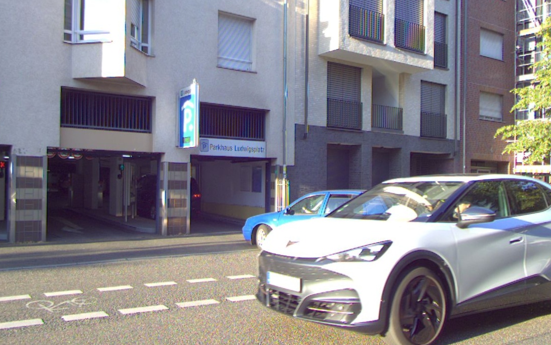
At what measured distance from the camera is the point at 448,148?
2207cm

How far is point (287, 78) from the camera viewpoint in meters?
16.7

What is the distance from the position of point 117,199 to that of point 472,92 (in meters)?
16.1

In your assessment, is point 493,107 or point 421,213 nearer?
point 421,213

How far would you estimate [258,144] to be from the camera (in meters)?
16.1

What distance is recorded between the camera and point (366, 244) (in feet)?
15.2

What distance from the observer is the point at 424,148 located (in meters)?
21.9

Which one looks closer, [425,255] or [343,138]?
[425,255]

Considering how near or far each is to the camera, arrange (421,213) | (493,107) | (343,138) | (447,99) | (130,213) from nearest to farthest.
(421,213) → (130,213) → (343,138) → (447,99) → (493,107)

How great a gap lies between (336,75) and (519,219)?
520 inches

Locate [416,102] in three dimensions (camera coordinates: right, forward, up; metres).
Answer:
(5.64, 20.74, 2.72)

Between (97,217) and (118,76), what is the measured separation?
6074 millimetres

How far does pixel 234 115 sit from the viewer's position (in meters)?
15.7

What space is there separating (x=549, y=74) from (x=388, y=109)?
19.4 feet

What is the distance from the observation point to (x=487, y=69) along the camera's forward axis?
2387 cm

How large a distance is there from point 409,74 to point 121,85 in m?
12.1

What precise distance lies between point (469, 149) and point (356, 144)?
7087mm

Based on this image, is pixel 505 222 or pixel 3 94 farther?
pixel 3 94

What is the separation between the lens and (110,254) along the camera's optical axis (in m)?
10.2

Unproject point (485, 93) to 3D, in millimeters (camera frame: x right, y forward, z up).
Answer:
(9749, 24097, 3525)

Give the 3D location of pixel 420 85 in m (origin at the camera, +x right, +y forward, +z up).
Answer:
(5.96, 21.27, 3.44)

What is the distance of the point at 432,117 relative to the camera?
70.8 feet

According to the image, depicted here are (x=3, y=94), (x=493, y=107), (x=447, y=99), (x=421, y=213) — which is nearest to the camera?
(x=421, y=213)
